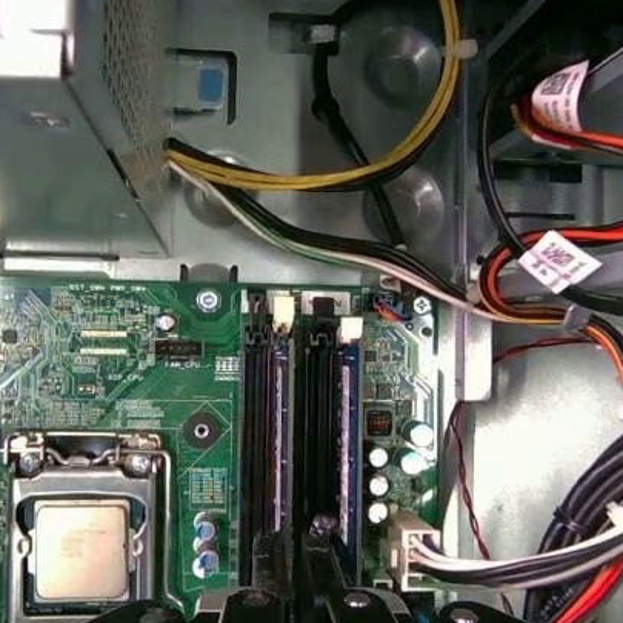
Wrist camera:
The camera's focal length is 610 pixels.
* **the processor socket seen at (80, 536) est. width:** 3.1cm
